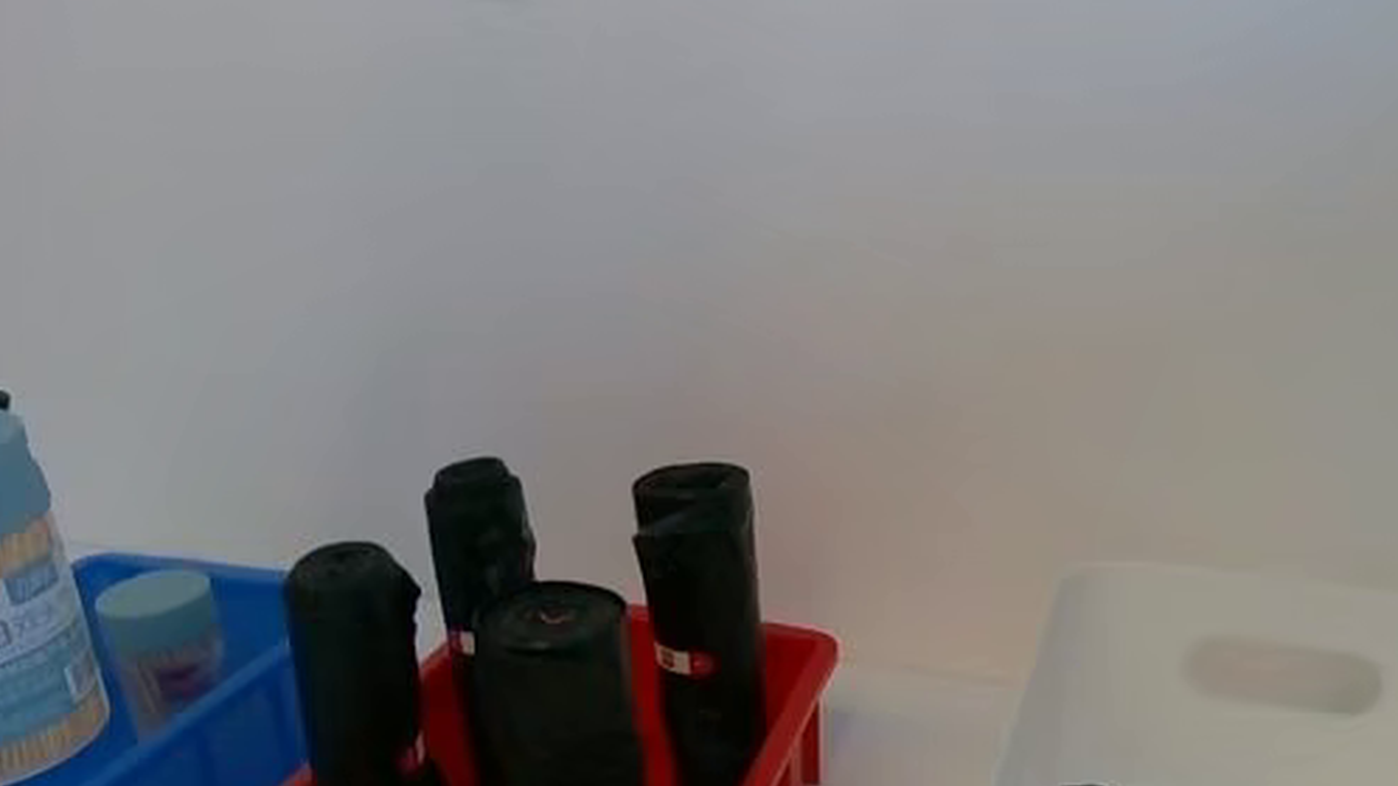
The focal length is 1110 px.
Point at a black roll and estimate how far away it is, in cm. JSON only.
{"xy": [694, 509], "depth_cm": 42.7}
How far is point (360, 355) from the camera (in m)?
0.65
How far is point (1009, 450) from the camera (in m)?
0.56
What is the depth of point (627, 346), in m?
0.60
